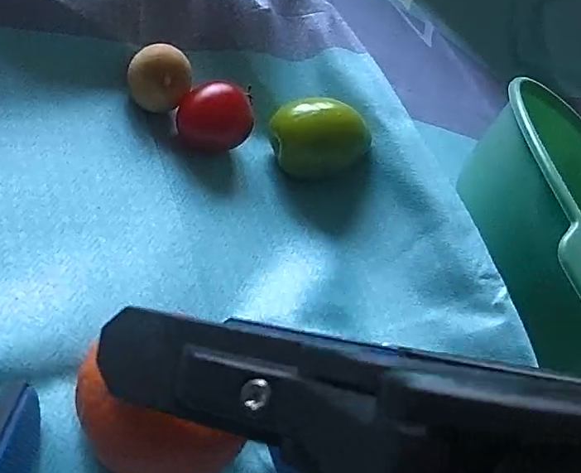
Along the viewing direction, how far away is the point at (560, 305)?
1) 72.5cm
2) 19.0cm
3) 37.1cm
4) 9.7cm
2)
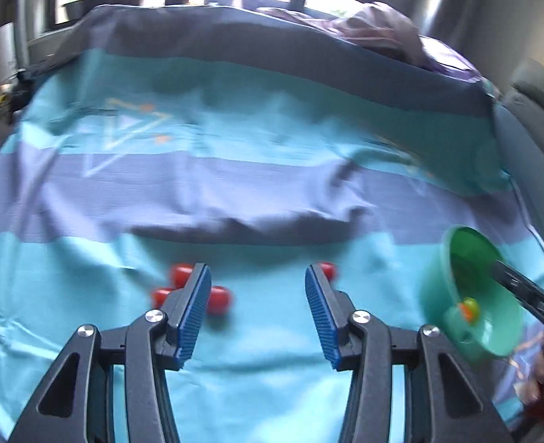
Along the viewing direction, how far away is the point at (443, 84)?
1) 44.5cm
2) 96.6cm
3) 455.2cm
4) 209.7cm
1)
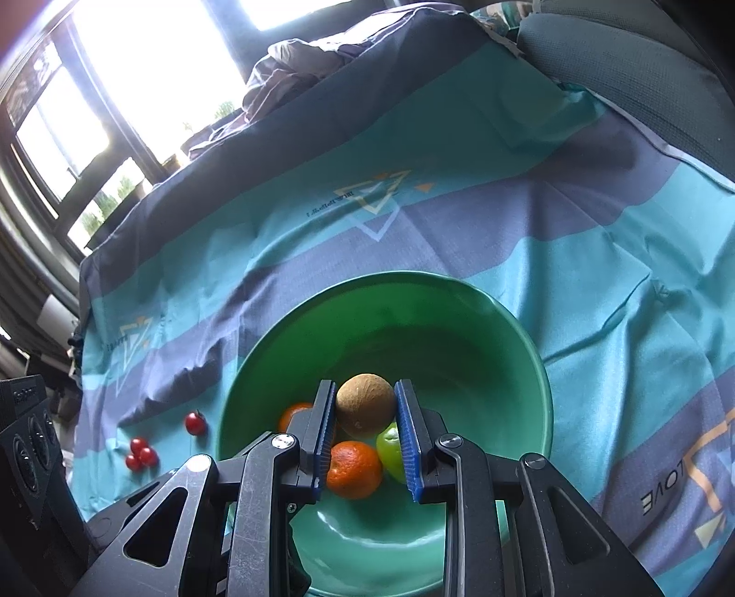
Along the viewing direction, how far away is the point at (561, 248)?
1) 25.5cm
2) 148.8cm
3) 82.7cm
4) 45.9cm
1)
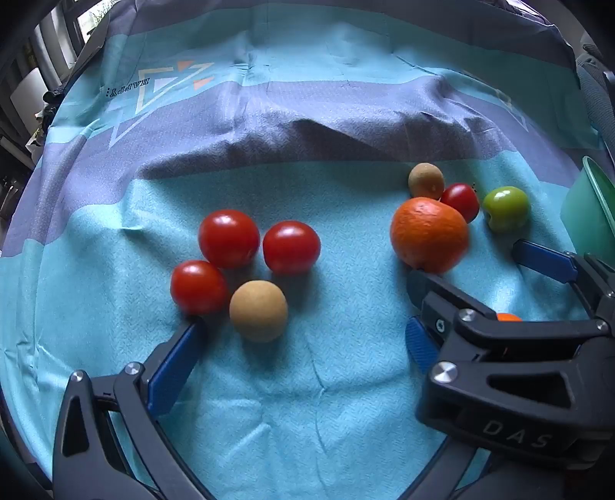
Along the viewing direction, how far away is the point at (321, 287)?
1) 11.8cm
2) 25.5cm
1)
